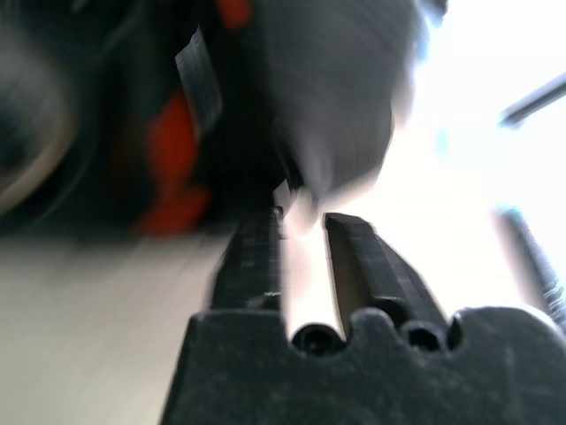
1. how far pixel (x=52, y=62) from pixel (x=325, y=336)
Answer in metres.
about 0.13 metres
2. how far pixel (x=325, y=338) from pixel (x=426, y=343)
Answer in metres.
about 0.02 metres
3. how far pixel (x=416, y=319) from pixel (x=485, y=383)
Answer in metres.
about 0.02 metres
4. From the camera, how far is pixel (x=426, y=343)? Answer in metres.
about 0.06 metres
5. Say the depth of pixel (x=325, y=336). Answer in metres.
about 0.07 metres
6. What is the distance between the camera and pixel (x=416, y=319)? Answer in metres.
about 0.07 metres
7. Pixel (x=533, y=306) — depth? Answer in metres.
about 0.38 metres
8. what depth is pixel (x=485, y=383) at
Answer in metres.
about 0.05 metres
